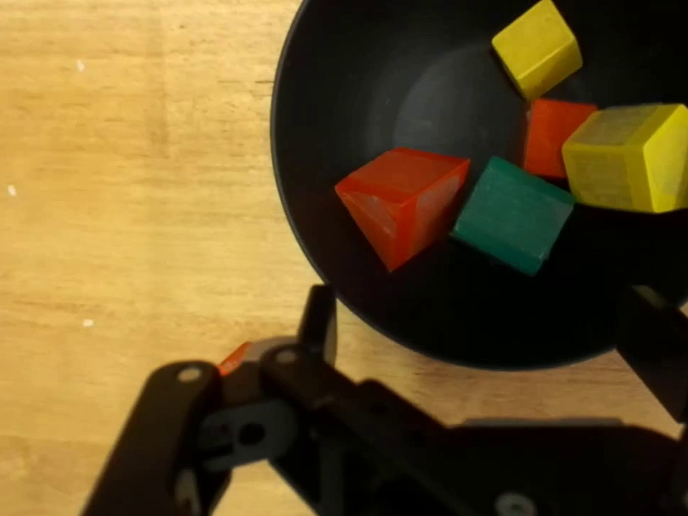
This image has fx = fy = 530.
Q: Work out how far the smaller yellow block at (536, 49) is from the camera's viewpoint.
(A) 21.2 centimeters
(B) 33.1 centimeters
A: (A) 21.2 centimeters
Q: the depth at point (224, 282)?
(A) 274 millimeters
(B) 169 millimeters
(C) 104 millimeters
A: (A) 274 millimeters
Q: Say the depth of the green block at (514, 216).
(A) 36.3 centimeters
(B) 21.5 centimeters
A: (B) 21.5 centimeters
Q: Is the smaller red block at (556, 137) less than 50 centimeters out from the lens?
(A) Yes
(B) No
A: (A) Yes
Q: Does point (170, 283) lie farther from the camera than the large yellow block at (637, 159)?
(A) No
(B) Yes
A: (B) Yes
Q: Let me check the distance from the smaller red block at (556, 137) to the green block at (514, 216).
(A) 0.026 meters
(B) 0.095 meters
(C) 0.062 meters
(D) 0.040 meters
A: (D) 0.040 meters
